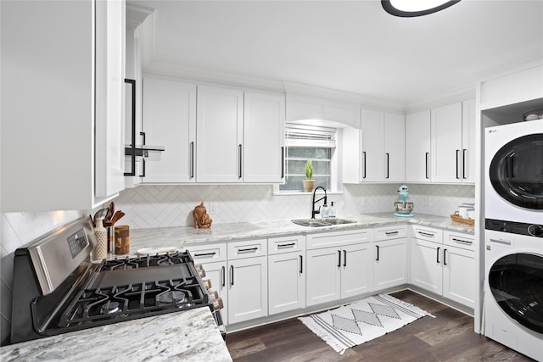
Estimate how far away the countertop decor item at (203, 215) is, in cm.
290.9
